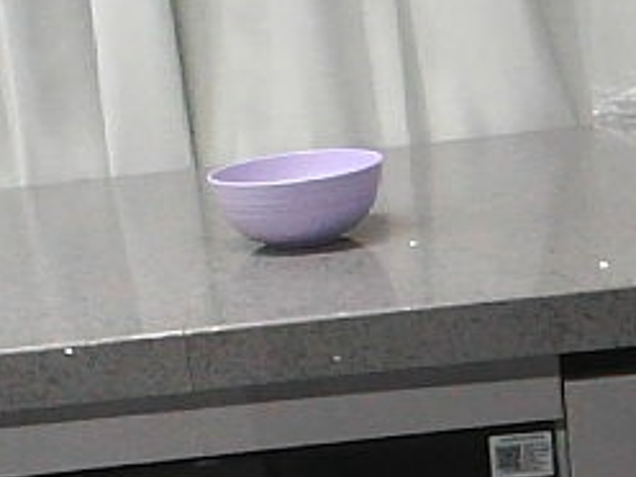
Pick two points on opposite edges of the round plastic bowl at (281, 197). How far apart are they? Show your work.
True size: about 11.5 cm
Edges: (216, 197), (373, 197)
Size in the image = 373 - 216 = 157 px
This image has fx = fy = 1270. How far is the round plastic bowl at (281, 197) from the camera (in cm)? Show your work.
Depth = focal length * true size / size in the image = 1270 * 11.5 / 157 = 93.0 cm
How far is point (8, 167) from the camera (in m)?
1.423
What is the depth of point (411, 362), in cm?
77.6
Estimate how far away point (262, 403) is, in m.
0.798
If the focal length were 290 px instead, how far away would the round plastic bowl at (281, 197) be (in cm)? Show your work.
Depth = focal length * true size / size in the image = 290 * 11.5 / 157 = 21.2 cm
